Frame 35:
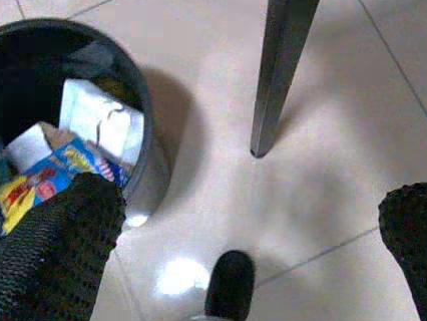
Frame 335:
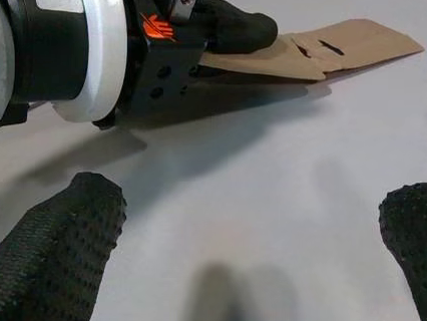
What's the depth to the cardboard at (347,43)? 23.2 cm
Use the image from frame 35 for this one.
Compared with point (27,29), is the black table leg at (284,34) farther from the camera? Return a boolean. false
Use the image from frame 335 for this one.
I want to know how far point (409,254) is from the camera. 9.1 cm
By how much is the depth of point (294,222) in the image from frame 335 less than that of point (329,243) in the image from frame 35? 45.9 cm
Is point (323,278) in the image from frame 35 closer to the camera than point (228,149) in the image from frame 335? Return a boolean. false
